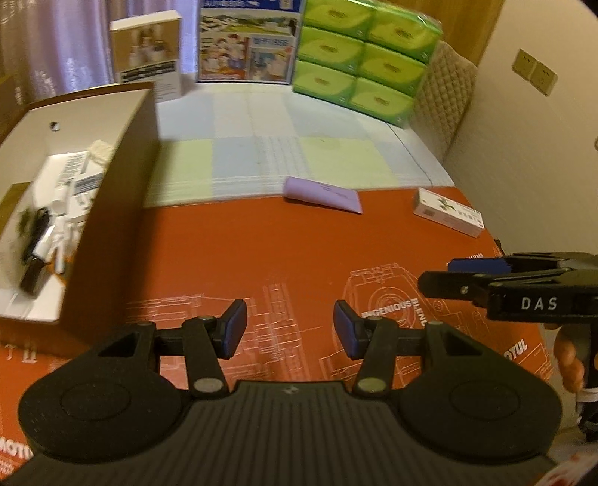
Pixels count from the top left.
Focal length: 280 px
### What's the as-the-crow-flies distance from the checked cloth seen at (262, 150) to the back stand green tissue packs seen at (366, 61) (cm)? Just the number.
29.1

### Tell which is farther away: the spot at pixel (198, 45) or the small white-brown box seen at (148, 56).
spot at pixel (198, 45)

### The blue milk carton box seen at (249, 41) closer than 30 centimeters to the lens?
no

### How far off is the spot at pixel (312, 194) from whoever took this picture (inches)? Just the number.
14.4

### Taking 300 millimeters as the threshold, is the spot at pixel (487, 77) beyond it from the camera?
yes

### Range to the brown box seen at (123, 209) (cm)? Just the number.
25.3

